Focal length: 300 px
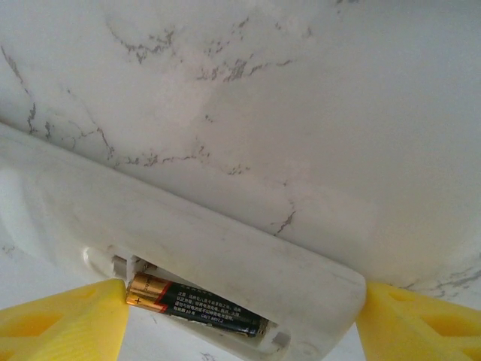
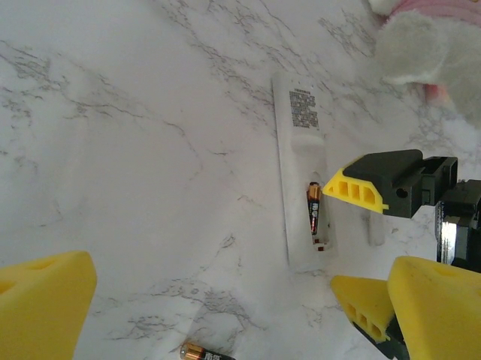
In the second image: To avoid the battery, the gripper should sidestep left.
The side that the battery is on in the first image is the left.
